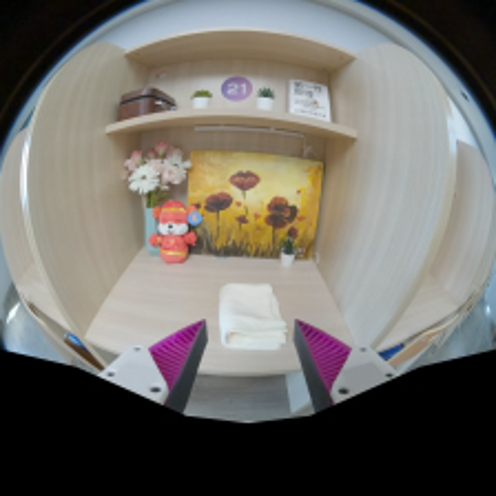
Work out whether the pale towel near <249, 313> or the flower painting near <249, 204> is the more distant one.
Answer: The flower painting
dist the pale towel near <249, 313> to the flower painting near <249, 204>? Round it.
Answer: 39 cm
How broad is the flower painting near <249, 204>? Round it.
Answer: 48 cm
